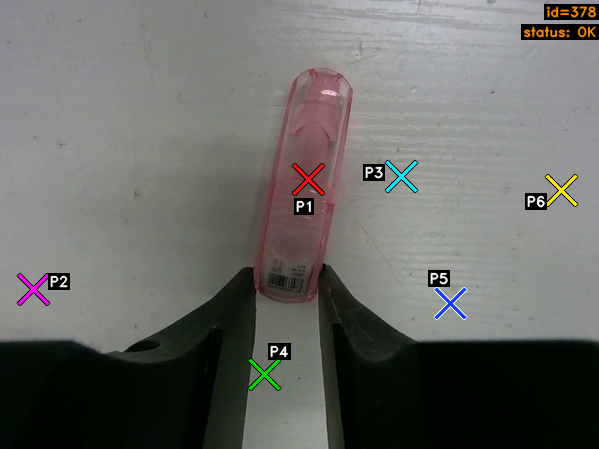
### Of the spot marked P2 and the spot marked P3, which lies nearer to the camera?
spot marked P3

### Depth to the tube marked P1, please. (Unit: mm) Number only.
135

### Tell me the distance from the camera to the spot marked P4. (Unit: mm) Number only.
172

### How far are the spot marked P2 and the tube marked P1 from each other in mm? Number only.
134

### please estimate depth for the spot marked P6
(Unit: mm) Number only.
139

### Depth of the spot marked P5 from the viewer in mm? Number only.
156

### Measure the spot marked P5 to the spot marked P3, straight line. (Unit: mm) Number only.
60

